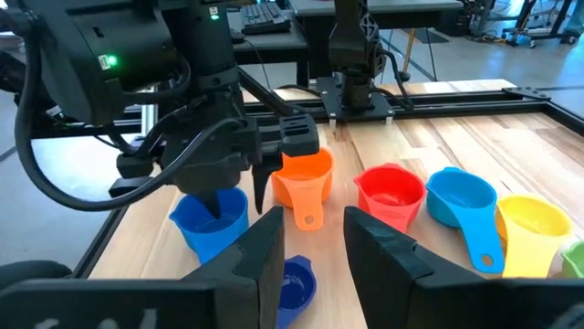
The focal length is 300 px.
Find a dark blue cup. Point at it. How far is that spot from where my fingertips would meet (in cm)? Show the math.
Where the fingertips would meet: at (321, 216), depth ~ 10.9 cm
Dark blue cup: at (220, 234), depth ~ 28.8 cm
Ahead = object depth - fingertip depth = 28.8 - 10.9 = 17.9 cm
Right of the fingertips ~ -8.1 cm
Down from the fingertips ~ 4.8 cm
Straight-line distance = sqrt(ahead**2 + right**2 + down**2) = sqrt(17.9**2 + (-8.1)**2 + 4.8**2) = 20.2 cm
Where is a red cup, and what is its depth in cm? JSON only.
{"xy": [392, 190], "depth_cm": 37.9}
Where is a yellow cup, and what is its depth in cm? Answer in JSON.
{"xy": [534, 224], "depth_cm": 33.0}
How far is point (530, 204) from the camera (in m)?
0.335
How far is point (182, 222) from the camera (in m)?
0.309
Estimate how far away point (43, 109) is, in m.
0.526
